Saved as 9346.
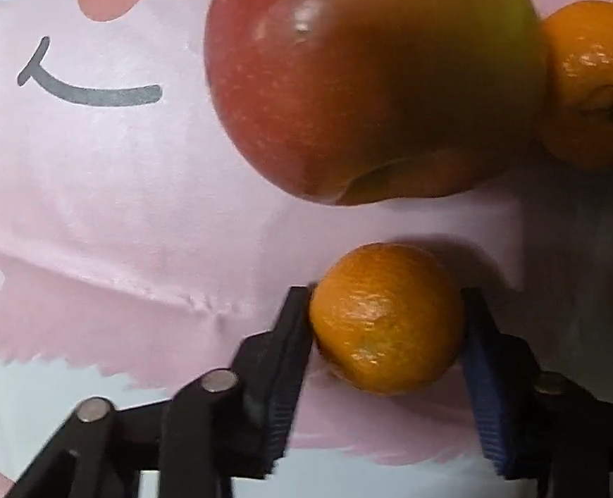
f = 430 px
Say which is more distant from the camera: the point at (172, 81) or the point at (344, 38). The point at (172, 81)
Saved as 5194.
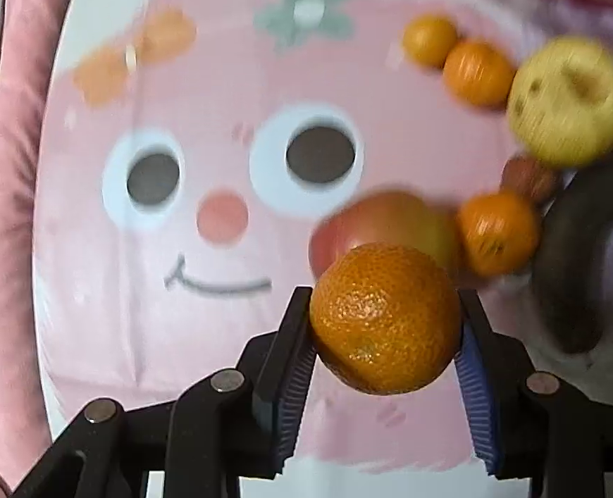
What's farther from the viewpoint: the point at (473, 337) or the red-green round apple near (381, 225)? The red-green round apple near (381, 225)
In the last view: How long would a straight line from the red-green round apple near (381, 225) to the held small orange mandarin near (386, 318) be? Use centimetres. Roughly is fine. Approximately 9 centimeters
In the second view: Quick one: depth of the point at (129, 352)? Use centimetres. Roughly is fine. Approximately 26 centimeters
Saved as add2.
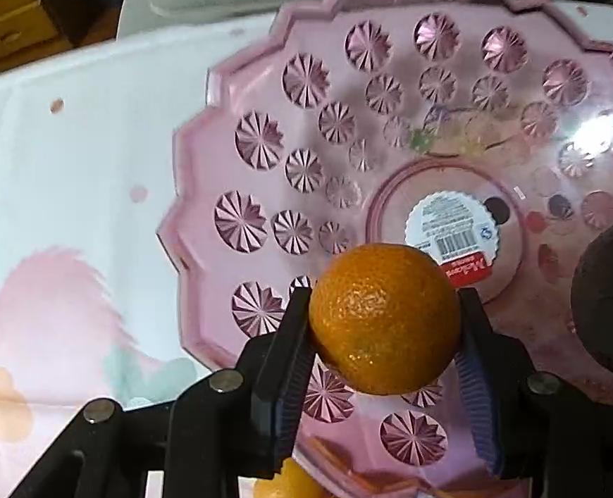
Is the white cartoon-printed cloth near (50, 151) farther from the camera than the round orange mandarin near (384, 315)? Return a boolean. True
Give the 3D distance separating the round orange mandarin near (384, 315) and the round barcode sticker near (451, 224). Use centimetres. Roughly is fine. Approximately 16 centimeters
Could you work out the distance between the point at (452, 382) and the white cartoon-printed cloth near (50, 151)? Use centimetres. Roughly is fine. Approximately 29 centimeters
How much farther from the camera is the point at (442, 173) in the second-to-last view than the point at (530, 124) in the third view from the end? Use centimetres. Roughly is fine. 16 centimeters
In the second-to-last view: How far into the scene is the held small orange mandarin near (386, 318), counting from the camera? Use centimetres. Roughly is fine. Approximately 9 centimeters
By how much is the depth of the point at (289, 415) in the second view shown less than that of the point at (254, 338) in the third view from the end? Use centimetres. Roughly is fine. 2 centimeters
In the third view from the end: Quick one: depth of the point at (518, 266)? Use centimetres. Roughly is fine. Approximately 12 centimeters
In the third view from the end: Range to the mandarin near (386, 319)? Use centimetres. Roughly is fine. Approximately 10 centimeters
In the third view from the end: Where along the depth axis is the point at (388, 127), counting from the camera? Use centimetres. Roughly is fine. Approximately 6 centimeters
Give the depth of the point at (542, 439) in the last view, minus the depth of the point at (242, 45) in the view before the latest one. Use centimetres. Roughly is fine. -20 centimeters
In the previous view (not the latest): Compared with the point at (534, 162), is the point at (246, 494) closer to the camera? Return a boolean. False
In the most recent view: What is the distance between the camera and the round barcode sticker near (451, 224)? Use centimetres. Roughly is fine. Approximately 23 centimeters
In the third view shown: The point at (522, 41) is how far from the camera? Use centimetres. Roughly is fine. Approximately 21 centimeters
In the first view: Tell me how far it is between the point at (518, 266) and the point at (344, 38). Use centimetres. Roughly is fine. Approximately 9 centimeters
